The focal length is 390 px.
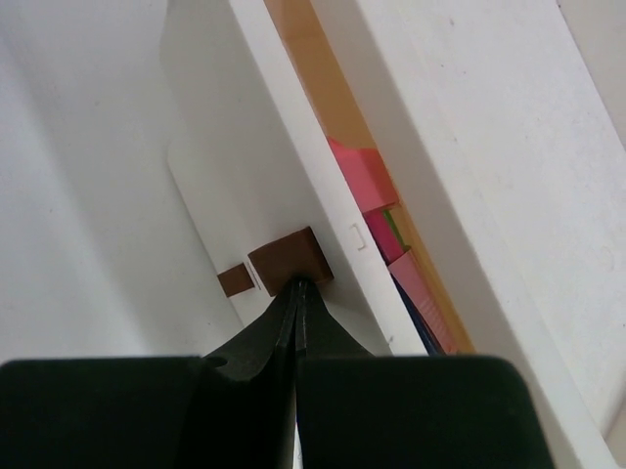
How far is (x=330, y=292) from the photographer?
13.9 centimetres

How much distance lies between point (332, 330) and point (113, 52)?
0.353 meters

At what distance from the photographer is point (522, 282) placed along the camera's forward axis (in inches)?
5.18

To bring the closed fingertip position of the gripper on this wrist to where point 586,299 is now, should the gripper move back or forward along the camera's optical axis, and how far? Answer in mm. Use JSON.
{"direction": "forward", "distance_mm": 23}

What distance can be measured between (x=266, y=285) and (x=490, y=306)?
0.273 ft

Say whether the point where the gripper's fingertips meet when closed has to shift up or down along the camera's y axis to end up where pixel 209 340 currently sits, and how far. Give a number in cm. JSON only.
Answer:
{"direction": "down", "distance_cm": 6.7}

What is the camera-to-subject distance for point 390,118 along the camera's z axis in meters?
0.130

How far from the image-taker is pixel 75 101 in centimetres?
31.0

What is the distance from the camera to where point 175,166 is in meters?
0.319

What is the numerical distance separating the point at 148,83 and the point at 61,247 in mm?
163

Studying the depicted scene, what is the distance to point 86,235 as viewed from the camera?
293 mm

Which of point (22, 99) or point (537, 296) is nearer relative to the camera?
point (537, 296)

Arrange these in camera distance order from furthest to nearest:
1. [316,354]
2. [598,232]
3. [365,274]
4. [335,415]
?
[598,232] → [365,274] → [316,354] → [335,415]

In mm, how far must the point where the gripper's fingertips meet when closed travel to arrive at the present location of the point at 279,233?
24

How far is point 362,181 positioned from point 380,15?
0.056 metres

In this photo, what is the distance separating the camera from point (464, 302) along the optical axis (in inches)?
5.42

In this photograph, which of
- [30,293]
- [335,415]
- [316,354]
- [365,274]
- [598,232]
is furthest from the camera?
[30,293]

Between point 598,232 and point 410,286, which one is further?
point 598,232

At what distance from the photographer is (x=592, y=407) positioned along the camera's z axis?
156mm

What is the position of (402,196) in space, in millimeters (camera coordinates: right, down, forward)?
(32, -15, 139)

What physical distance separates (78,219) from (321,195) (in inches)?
9.76

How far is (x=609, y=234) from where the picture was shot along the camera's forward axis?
0.641 feet

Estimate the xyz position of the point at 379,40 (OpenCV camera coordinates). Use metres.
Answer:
(0.021, -0.063, 0.123)

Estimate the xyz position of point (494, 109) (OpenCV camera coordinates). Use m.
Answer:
(0.079, -0.056, 0.168)

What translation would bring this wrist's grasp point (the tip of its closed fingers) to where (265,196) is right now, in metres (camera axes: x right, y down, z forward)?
(-0.015, -0.035, 0.006)

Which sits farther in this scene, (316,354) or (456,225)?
(456,225)

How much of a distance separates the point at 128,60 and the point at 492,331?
36.1cm
